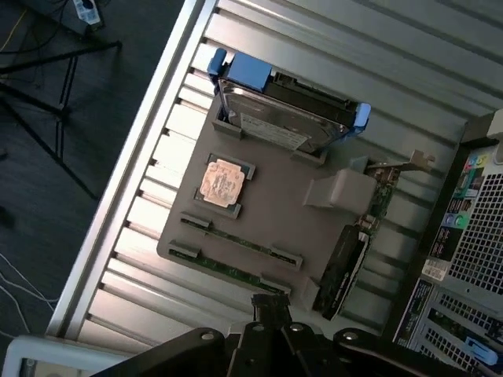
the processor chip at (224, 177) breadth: 4.4 centimetres
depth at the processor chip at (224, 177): 34.7 centimetres
